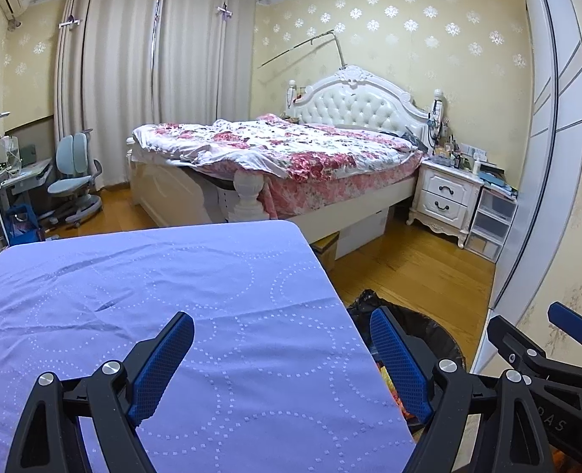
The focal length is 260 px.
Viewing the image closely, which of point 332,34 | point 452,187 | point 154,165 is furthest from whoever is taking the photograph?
point 332,34

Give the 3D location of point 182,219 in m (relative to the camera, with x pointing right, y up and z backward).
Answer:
(-0.559, 0.089, -1.265)

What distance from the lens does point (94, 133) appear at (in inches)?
77.90

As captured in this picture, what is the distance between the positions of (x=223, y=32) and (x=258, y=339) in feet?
11.648

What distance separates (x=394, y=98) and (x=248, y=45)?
6.938 ft

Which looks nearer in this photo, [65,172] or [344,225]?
[344,225]

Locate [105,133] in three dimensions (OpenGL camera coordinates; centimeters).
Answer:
(-193.6, 111.4, -207.1)

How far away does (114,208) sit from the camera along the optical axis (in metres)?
2.039

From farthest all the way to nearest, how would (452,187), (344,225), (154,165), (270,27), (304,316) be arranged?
1. (270,27)
2. (452,187)
3. (154,165)
4. (344,225)
5. (304,316)

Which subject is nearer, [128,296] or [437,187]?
[128,296]

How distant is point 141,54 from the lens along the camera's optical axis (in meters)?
1.935

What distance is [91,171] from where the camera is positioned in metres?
1.900

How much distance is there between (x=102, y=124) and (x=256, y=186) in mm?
2457

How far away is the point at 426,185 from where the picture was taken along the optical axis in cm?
181.1

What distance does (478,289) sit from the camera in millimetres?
1291

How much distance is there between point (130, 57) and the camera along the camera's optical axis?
1871 mm

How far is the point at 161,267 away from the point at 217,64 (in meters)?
3.213

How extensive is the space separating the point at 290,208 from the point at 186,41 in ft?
9.127

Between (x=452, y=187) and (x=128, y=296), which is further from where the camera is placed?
(x=452, y=187)

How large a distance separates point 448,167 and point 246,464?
2.152 metres

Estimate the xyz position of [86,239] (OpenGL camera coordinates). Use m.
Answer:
(-0.428, -0.002, -0.423)

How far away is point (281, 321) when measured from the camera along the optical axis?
11.45 inches

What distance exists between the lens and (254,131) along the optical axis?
160.2 cm
